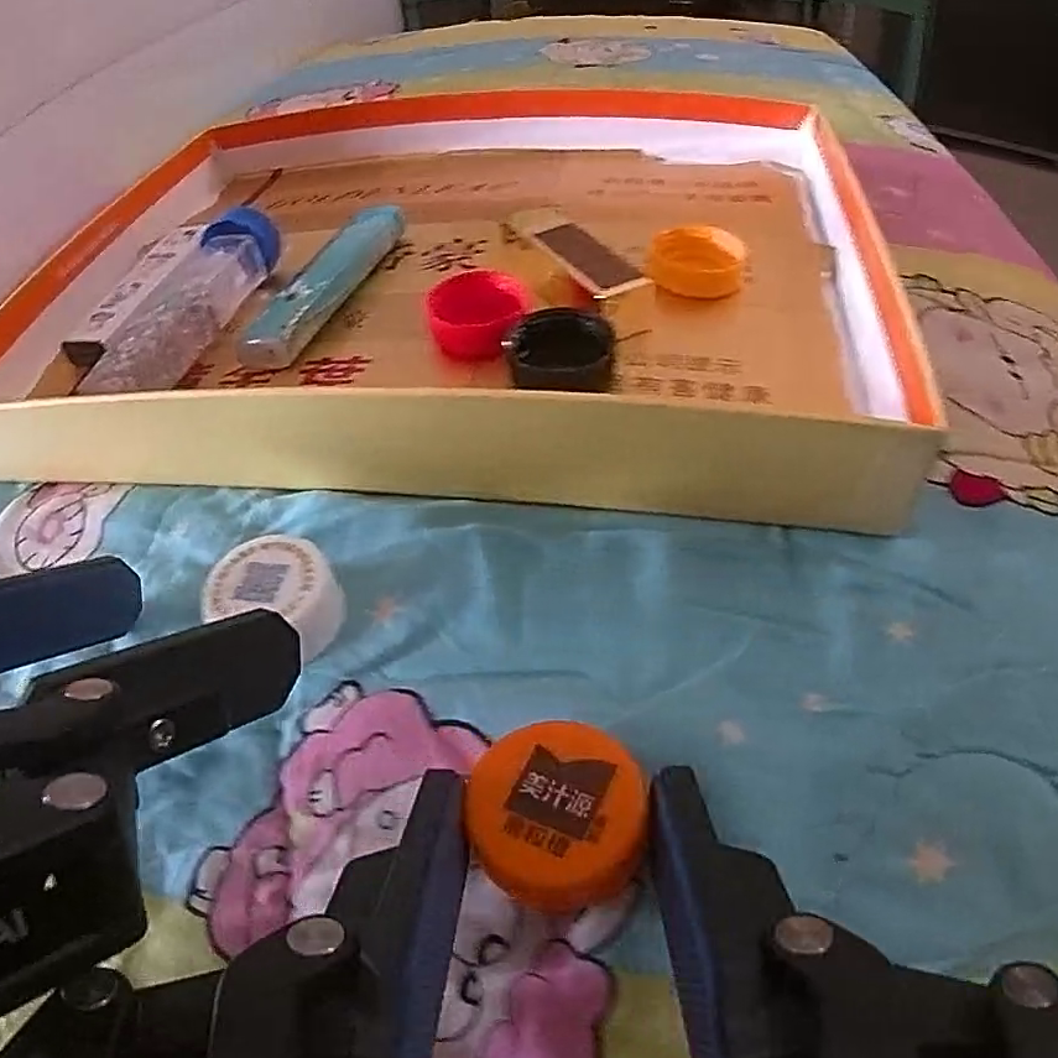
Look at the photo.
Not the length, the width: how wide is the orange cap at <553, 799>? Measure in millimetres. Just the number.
28

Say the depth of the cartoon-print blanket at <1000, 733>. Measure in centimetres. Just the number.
13.4

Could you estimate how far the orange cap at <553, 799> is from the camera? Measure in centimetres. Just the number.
11.6

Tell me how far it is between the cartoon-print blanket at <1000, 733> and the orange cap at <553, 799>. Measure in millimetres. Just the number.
92

